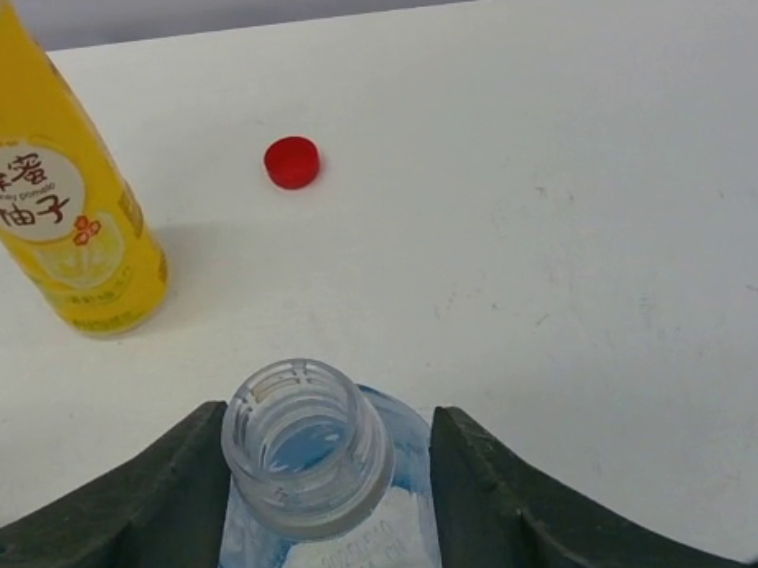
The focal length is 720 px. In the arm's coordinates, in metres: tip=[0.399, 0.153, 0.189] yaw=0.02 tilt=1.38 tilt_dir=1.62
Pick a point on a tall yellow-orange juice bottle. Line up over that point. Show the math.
Tall yellow-orange juice bottle: at (12, 127)
Spot straight below the gripper: (329, 418)
Offset right in the image ≈ -0.130 m
Offset up in the image ≈ 0.144 m
Image right, in the arm's axes = (cos(yaw), sin(yaw)) = (cos(0.02), sin(0.02)) = (1.000, 0.020)
Image up, in the arm's axes = (-sin(yaw), cos(yaw)) = (-0.020, 1.000)
Move = offset right · image right + offset up · image up = -0.130 · (1.000, 0.020) + 0.144 · (-0.020, 1.000) = (-0.133, 0.141) m
New position = tip + move = (0.399, 0.153) + (-0.133, 0.141) = (0.266, 0.294) m
Distance to move = √((-0.133)² + 0.141²) = 0.194 m
Lined up already (within 0.02 m)? 0.194 ≥ 0.02, so no
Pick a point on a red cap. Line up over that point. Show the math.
Red cap: at (294, 155)
Spot straight below the gripper: (329, 418)
Offset right in the image ≈ -0.048 m
Offset up in the image ≈ 0.240 m
Image right, in the arm's axes = (cos(yaw), sin(yaw)) = (cos(0.02), sin(0.02)) = (1.000, 0.020)
Image up, in the arm's axes = (-sin(yaw), cos(yaw)) = (-0.020, 1.000)
Move = offset right · image right + offset up · image up = -0.048 · (1.000, 0.020) + 0.240 · (-0.020, 1.000) = (-0.053, 0.239) m
New position = tip + move = (0.399, 0.153) + (-0.053, 0.239) = (0.346, 0.392) m
Distance to move = √((-0.053)² + 0.239²) = 0.245 m
Lined up already (within 0.02 m)? 0.245 ≥ 0.02, so no
